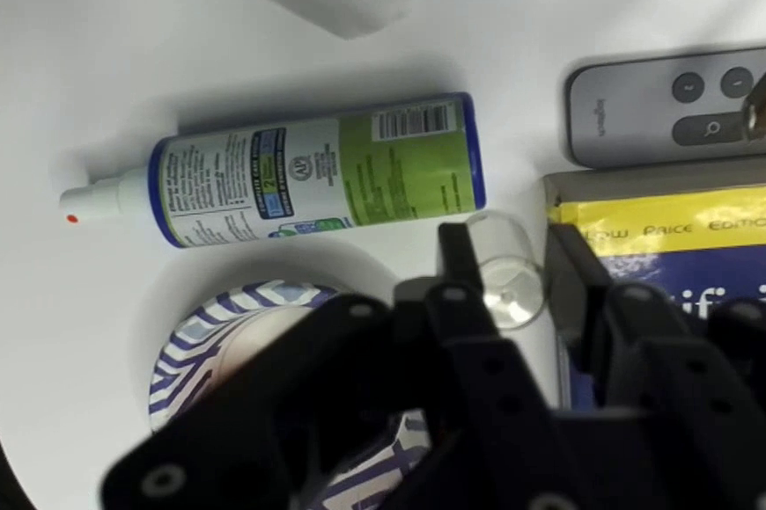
Question: Tell me the width of the green-and-white labelled bottle in the real world.
Answer: About 4.7 cm

Question: In the actual world, the green-and-white labelled bottle at x=315, y=167 is how far from the book at x=754, y=222?
Answer: About 17.3 cm

